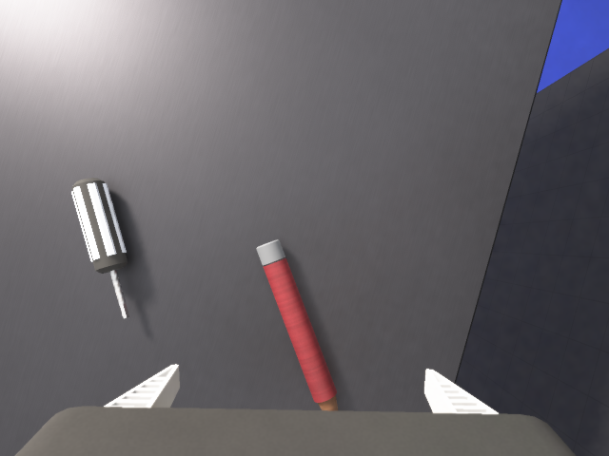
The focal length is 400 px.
the screwdriver at column 101, row 231–the marker at column 298, row 325 distance (mm) = 150
distance from camera to the marker at column 298, row 325 (mm) = 277
the screwdriver at column 101, row 231 distance from lens (mm) = 274
